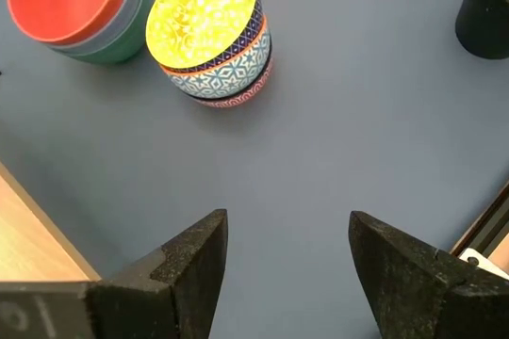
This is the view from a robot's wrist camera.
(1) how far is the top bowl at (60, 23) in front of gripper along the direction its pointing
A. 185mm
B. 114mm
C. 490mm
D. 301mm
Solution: D. 301mm
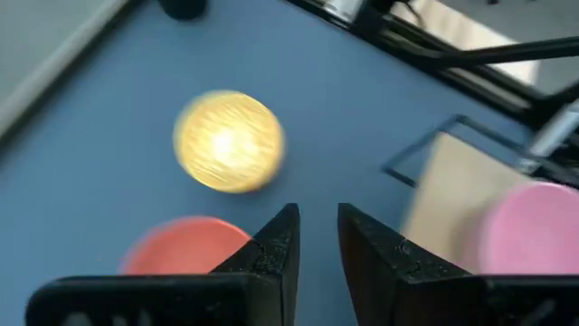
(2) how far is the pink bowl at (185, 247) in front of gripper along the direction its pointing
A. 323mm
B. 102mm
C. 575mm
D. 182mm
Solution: D. 182mm
